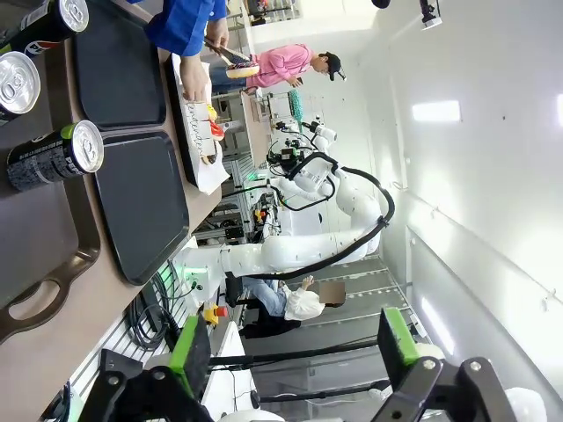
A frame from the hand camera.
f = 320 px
Looking at this photo, what's the depth of the point at (340, 110)?
[a] 10.1 meters
[b] 4.6 meters
=> b
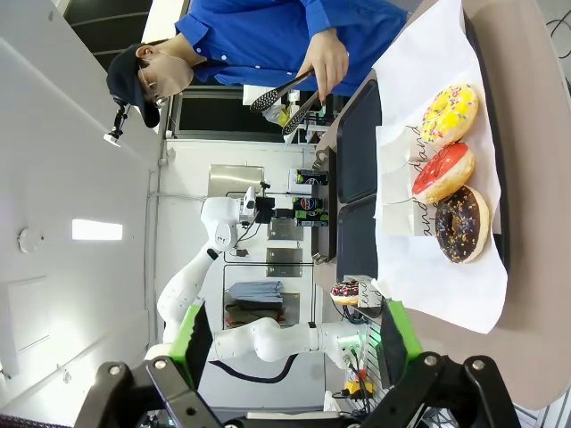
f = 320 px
Looking at this photo, what's the depth of the point at (262, 62)?
[a] 0.7 meters
[b] 0.4 meters
=> a
